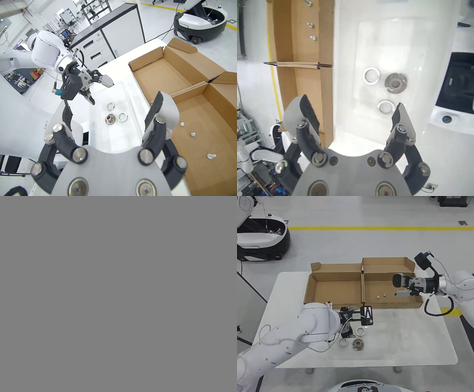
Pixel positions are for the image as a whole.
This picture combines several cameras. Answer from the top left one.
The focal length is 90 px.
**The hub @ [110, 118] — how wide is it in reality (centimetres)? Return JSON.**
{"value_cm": 5.5}

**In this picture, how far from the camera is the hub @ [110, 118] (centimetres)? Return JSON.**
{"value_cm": 43.3}

